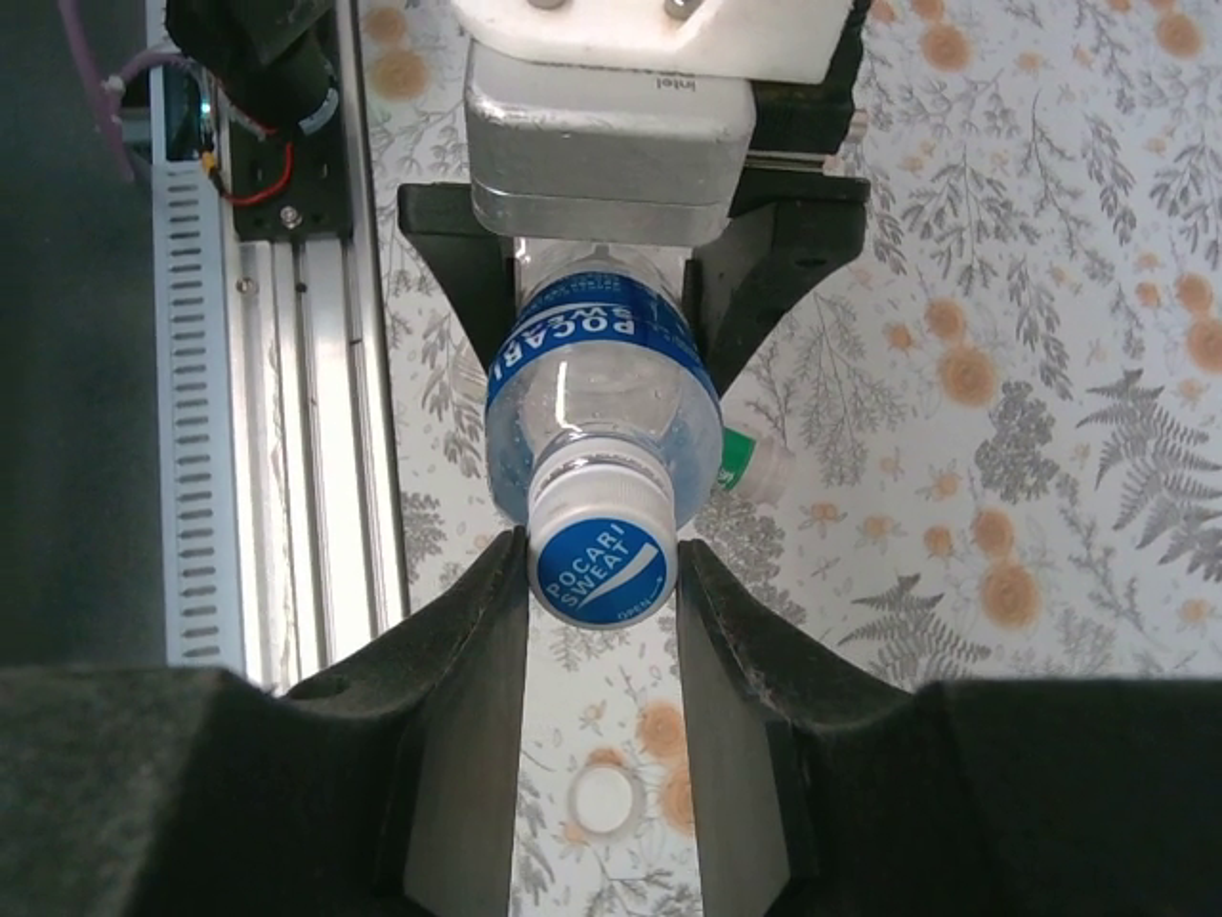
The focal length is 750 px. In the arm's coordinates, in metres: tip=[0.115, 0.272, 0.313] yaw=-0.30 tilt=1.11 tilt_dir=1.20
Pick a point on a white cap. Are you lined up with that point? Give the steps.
White cap: pixel (600, 530)
Spot straight below the gripper: (606, 552)
Offset right in the image ≈ -0.003 m
Offset up in the image ≈ 0.002 m
Image right, in the arm's axes = (cos(yaw), sin(yaw)) = (cos(-0.30), sin(-0.30)) = (0.955, -0.296)
Image up, in the arm's axes = (-sin(yaw), cos(yaw)) = (0.296, 0.955)
Move = offset right · image right + offset up · image up = -0.003 · (0.955, -0.296) + 0.002 · (0.296, 0.955) = (-0.002, 0.003) m
Target = tip + move = (0.115, 0.272) + (-0.002, 0.003) = (0.113, 0.275) m
Length of the move = √((-0.002)² + 0.003²) = 0.004 m
Lined up (within 0.02 m)? 0.004 < 0.02, so yes
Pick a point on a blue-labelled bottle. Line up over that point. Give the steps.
Blue-labelled bottle: pixel (604, 411)
Spot straight below the gripper: (606, 552)
Offset right in the image ≈ 0.000 m
Offset up in the image ≈ 0.031 m
Image right, in the arm's axes = (cos(yaw), sin(yaw)) = (cos(-0.30), sin(-0.30)) = (0.955, -0.296)
Image up, in the arm's axes = (-sin(yaw), cos(yaw)) = (0.296, 0.955)
Move = offset right · image right + offset up · image up = 0.000 · (0.955, -0.296) + 0.031 · (0.296, 0.955) = (0.009, 0.030) m
Target = tip + move = (0.115, 0.272) + (0.009, 0.030) = (0.124, 0.302) m
Length of the move = √(0.009² + 0.030²) = 0.031 m
Lined up to begin with (within 0.02 m)? 0.031 ≥ 0.02, so no
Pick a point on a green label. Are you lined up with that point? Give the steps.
Green label: pixel (739, 447)
Spot straight below the gripper: (606, 552)
Offset right in the image ≈ 0.106 m
Offset up in the image ≈ 0.089 m
Image right, in the arm's axes = (cos(yaw), sin(yaw)) = (cos(-0.30), sin(-0.30)) = (0.955, -0.296)
Image up, in the arm's axes = (-sin(yaw), cos(yaw)) = (0.296, 0.955)
Move = offset right · image right + offset up · image up = 0.106 · (0.955, -0.296) + 0.089 · (0.296, 0.955) = (0.128, 0.054) m
Target = tip + move = (0.115, 0.272) + (0.128, 0.054) = (0.243, 0.326) m
Length of the move = √(0.128² + 0.054²) = 0.139 m
Lined up (within 0.02 m)? 0.139 ≥ 0.02, so no
